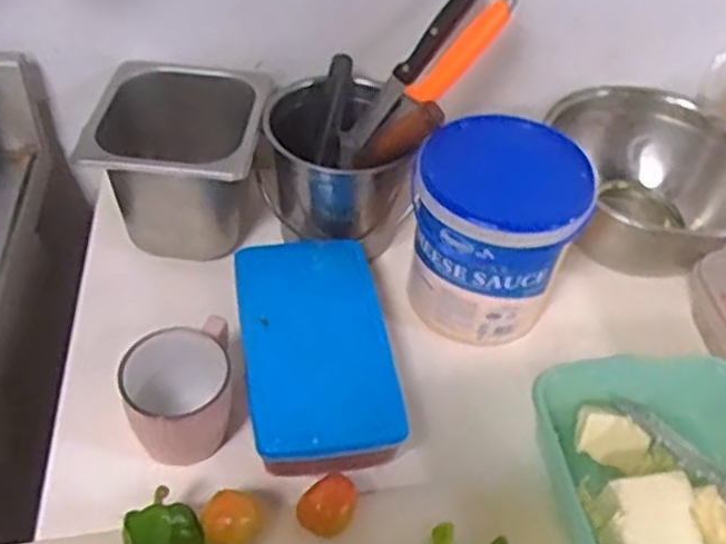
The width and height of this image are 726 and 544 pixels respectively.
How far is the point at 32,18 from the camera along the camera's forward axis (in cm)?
89.2

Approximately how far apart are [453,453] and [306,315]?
18.8 cm

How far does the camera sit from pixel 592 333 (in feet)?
2.756

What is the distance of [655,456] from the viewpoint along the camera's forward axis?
2.369 ft

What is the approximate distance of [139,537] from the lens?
1.971 ft

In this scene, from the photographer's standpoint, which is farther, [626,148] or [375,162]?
[626,148]

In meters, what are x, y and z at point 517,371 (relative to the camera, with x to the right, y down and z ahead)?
(0.152, 0.098, 0.798)

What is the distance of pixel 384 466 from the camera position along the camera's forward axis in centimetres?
71.3

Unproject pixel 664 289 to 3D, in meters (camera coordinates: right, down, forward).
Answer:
(0.321, 0.019, 0.865)

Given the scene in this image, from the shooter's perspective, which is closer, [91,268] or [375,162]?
[375,162]

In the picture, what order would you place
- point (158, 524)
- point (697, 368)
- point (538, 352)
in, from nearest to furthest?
point (158, 524) < point (697, 368) < point (538, 352)

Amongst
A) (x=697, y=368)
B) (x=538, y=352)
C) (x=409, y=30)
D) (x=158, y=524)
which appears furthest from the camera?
(x=409, y=30)

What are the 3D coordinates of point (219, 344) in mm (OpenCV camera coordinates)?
(-124, 63, 695)

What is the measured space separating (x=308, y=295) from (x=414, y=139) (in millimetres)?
183

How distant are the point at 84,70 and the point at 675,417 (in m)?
0.686

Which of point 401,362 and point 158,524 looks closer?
point 158,524

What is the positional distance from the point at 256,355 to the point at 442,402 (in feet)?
0.635

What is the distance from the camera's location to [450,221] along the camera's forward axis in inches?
28.59

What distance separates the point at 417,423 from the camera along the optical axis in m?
0.759

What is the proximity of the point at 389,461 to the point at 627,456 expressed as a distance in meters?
0.212

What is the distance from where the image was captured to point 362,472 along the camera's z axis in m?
0.698

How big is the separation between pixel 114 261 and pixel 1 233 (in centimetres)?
12.5

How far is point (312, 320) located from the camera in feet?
2.377
